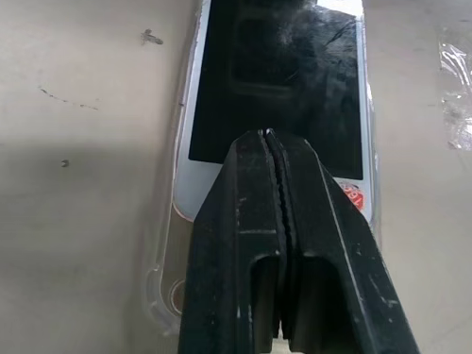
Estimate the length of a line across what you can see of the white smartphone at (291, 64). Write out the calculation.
Real size ≈ 5.6 cm
Endpoints: (190, 63), (365, 65)
Apparent size = √((365 − 190)² + (65 − 63)²) = 175 px
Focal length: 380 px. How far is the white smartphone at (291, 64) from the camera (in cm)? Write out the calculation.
Distance from the camera = focal length × real size / apparent size = 380 × 5.6 / 175 = 12.2 cm
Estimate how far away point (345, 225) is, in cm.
6.3
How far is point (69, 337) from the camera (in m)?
0.08
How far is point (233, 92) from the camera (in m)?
0.11
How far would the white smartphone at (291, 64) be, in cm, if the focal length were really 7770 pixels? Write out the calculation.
Distance from the camera = focal length × real size / apparent size = 7770 × 5.6 / 175 = 248.6 cm
